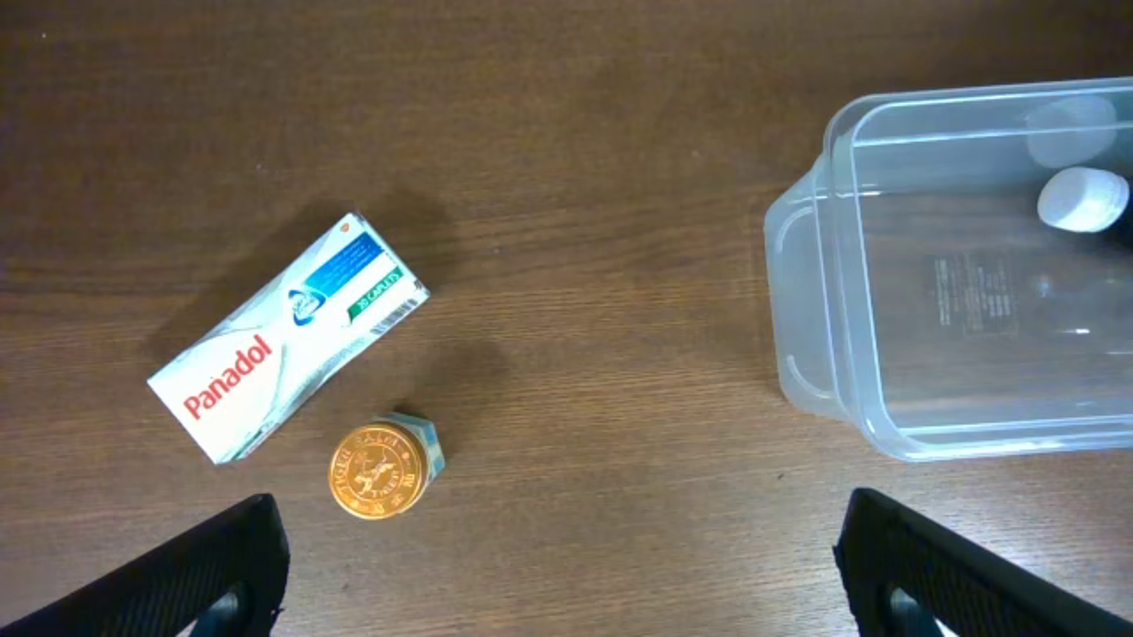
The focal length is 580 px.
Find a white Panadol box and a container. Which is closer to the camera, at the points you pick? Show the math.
White Panadol box: pixel (241, 379), depth ≈ 25.4 cm
Container: pixel (953, 306), depth ≈ 30.4 cm
Depths: 25.4 < 30.4
Closer to the camera: white Panadol box
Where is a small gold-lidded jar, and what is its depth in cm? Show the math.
Location: (386, 462)
Opposite edges: (371, 424), (400, 511)
Apparent size = √((400 - 371)² + (511 - 424)²) = 92 px
Real size ≈ 3.8 cm
Depth = focal length × real size / apparent size = 580 × 3.8 / 92 = 24.0 cm
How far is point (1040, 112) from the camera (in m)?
0.22
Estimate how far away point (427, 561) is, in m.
0.28
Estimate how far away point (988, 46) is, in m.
0.32
